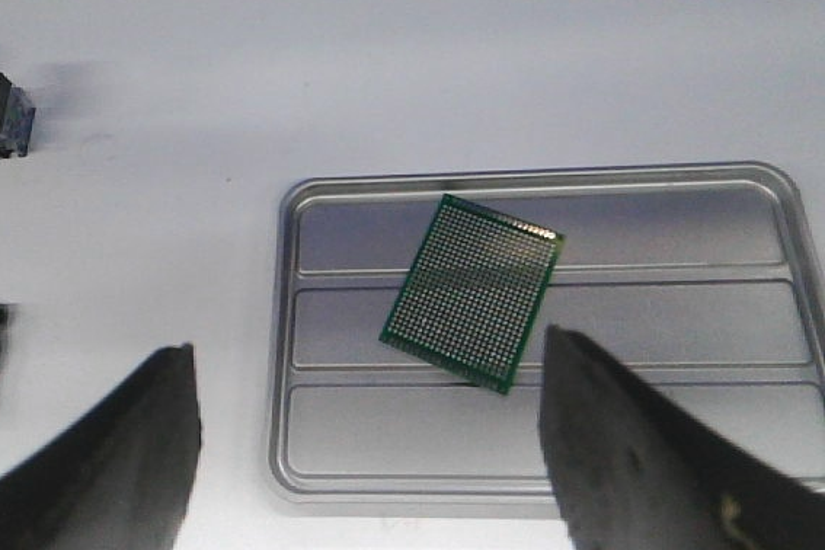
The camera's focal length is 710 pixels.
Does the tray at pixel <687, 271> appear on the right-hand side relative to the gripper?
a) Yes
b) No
a) Yes
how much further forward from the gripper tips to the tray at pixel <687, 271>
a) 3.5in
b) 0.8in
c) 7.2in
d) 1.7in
c) 7.2in
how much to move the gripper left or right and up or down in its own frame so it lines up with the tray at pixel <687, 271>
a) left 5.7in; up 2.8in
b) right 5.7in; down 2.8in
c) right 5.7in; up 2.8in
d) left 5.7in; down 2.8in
b) right 5.7in; down 2.8in
